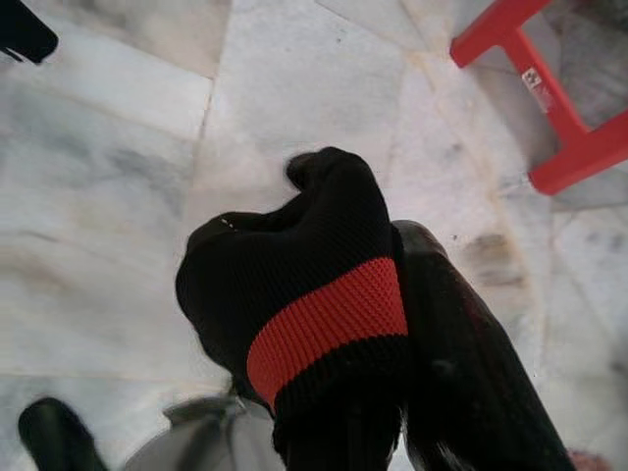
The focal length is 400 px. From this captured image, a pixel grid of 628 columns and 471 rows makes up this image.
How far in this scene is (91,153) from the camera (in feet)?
1.94

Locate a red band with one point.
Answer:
(315, 295)

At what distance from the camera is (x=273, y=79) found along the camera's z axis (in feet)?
2.16

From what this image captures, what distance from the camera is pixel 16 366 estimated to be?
0.54 m

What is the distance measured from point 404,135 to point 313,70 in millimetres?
194

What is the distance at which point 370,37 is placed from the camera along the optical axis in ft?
2.31

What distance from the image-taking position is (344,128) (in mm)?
673

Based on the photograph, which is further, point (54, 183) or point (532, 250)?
point (532, 250)

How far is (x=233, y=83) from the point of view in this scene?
64.5 centimetres

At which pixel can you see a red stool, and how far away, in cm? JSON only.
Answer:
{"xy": [560, 108], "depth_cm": 61.5}

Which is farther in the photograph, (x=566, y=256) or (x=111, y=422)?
(x=566, y=256)

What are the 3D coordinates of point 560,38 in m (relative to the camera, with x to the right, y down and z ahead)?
(0.488, -0.376, 0.789)

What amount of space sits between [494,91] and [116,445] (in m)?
0.85

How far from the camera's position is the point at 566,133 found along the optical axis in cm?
62.9

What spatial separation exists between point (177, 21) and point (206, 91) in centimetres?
12.7

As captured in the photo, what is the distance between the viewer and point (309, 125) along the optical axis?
26.04 inches

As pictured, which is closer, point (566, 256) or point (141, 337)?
point (141, 337)

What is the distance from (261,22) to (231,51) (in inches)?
3.01

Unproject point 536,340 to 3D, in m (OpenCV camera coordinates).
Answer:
(0.392, 0.202, 0.700)
